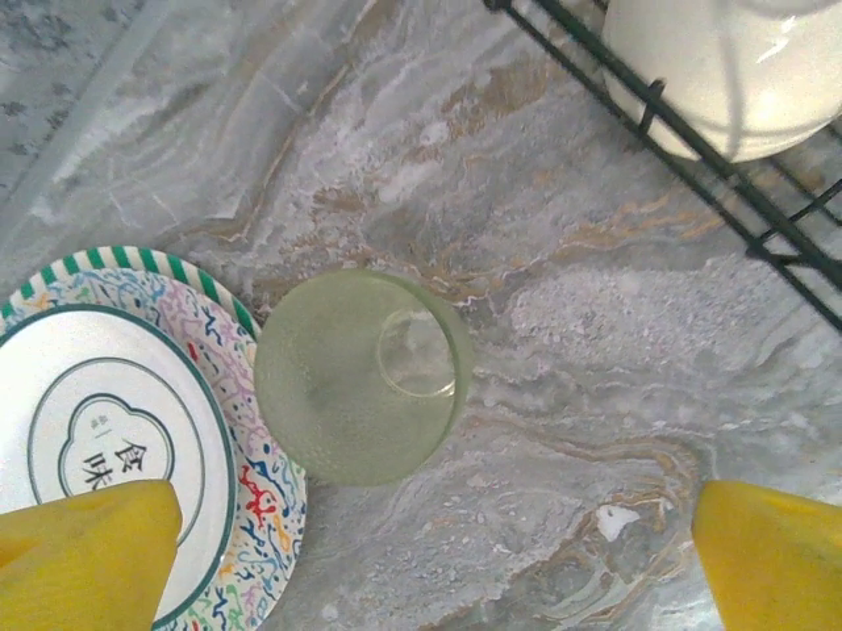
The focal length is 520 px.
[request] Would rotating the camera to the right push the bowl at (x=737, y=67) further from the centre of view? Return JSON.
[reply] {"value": "no"}
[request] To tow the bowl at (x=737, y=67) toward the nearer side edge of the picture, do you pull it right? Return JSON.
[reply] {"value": "yes"}
